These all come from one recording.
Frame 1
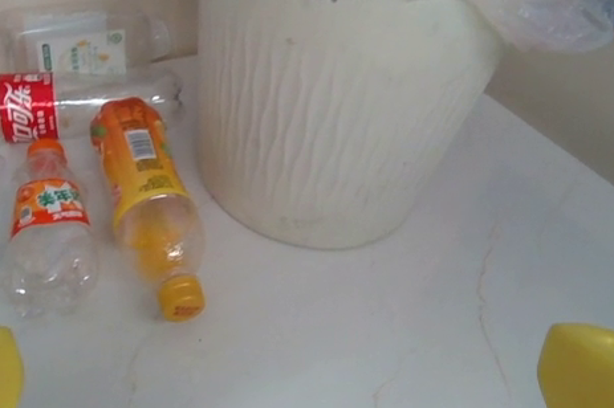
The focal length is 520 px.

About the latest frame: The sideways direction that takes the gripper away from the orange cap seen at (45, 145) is right.
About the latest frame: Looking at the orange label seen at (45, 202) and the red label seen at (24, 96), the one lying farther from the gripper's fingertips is the red label.
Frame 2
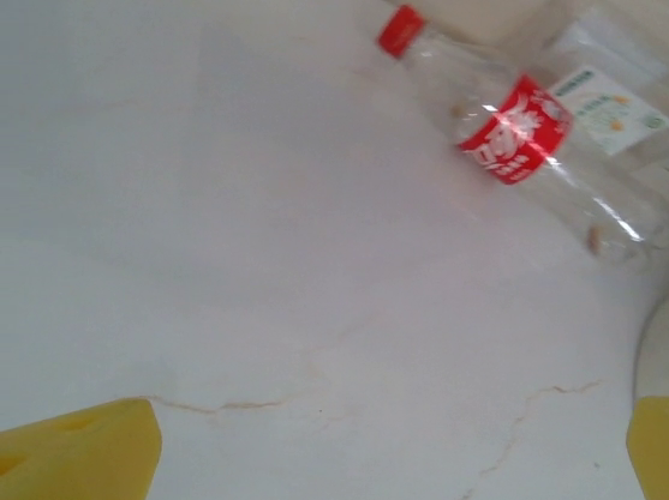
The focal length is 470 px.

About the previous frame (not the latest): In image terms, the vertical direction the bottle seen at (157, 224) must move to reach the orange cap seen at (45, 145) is up.
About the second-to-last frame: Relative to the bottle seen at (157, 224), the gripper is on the right.
